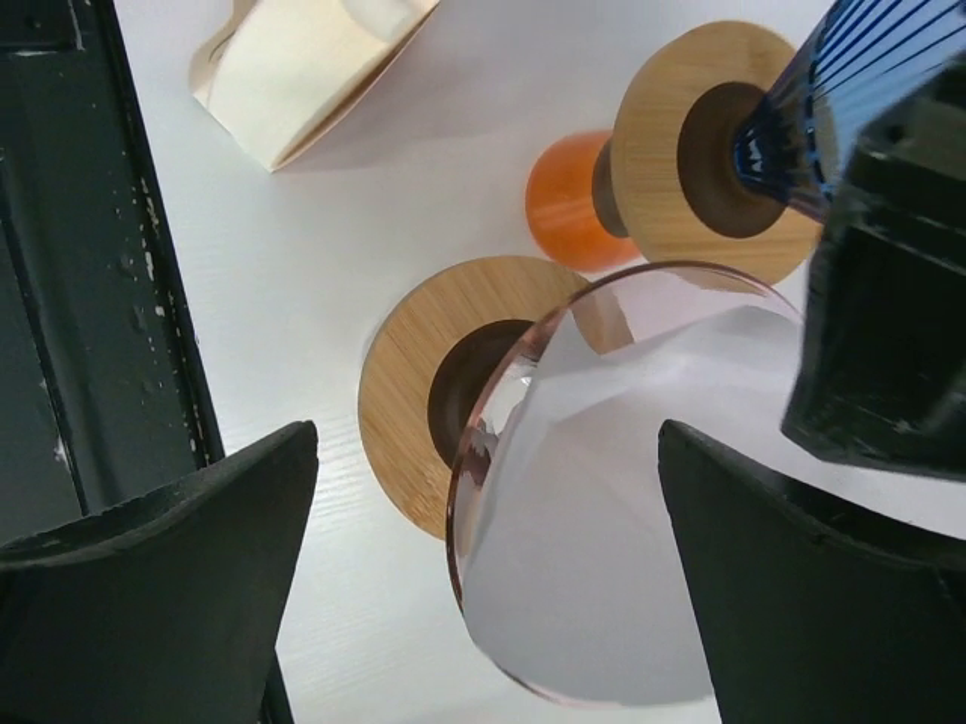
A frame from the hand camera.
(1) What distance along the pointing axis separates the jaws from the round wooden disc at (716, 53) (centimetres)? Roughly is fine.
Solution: Around 18 cm to go.
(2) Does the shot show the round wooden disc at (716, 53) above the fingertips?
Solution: Yes.
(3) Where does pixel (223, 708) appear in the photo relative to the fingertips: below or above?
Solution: Pixel (223, 708) appears below the fingertips in the photo.
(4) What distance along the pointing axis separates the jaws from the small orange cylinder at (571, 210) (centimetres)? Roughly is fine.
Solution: Around 20 cm to go.
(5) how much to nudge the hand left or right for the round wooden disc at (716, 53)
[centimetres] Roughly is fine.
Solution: 10 cm to the right or so.
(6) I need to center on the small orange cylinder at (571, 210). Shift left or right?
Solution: Should be right.
